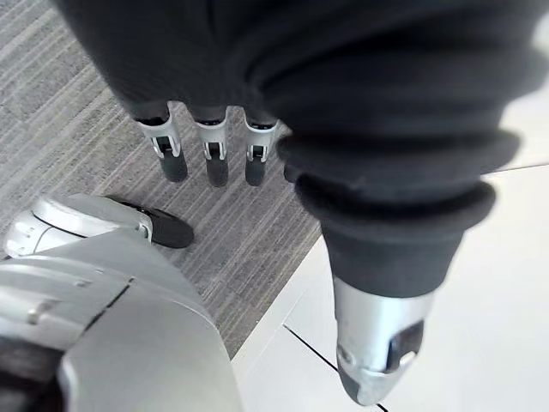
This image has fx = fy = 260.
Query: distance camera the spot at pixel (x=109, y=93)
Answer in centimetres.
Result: ~49.8 centimetres.
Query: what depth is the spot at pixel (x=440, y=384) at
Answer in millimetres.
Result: ~280 millimetres.
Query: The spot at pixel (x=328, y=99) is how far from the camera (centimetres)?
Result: ~6.2 centimetres.
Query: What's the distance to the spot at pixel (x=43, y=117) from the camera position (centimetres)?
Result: ~46.2 centimetres.
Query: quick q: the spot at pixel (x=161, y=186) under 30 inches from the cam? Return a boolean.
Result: True
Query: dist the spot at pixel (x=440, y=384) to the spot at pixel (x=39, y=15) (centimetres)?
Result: ~83.3 centimetres.
